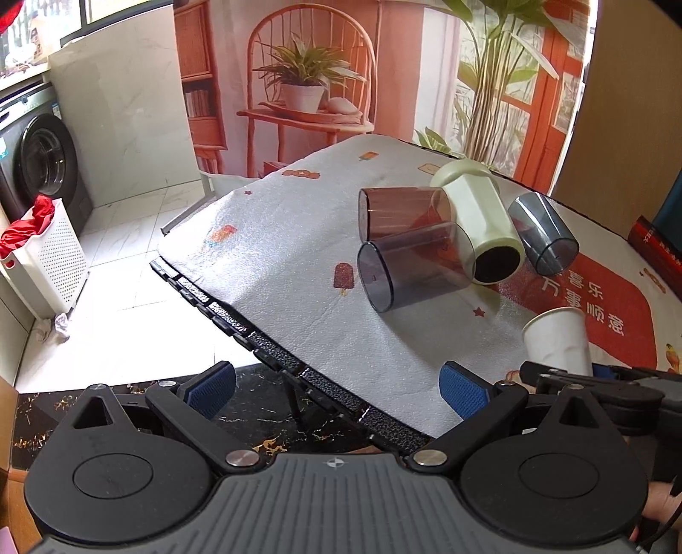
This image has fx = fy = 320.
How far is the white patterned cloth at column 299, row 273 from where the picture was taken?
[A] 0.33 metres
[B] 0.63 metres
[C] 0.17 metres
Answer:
[A] 0.33 metres
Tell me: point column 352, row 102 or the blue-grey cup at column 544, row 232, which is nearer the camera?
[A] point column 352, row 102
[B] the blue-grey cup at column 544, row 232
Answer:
[B] the blue-grey cup at column 544, row 232
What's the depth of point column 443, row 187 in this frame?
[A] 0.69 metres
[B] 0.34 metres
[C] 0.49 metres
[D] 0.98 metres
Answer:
[B] 0.34 metres
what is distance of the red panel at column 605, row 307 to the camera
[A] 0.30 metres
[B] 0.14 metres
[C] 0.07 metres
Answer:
[A] 0.30 metres
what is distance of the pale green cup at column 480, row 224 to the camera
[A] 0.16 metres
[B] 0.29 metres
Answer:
[B] 0.29 metres
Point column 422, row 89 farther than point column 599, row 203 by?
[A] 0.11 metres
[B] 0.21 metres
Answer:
[A] 0.11 metres
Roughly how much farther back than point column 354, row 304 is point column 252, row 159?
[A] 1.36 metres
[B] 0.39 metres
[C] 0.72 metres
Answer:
[C] 0.72 metres
